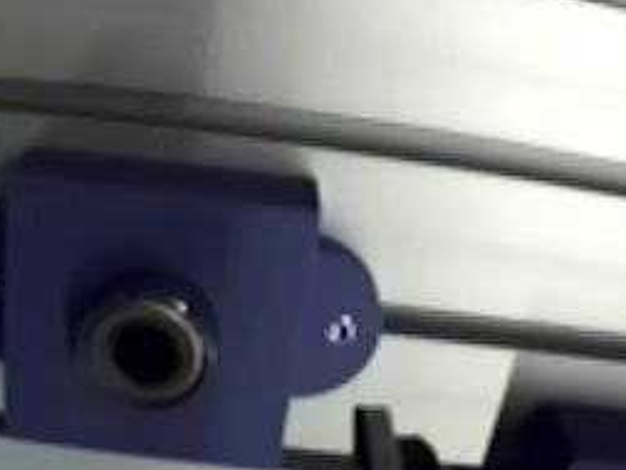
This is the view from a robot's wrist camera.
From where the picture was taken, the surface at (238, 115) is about 24cm away.
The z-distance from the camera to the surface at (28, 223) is 22cm.
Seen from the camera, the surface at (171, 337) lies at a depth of 22cm.
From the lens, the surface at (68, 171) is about 22cm away.
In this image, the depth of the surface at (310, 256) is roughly 23cm.
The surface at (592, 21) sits 23cm from the camera.
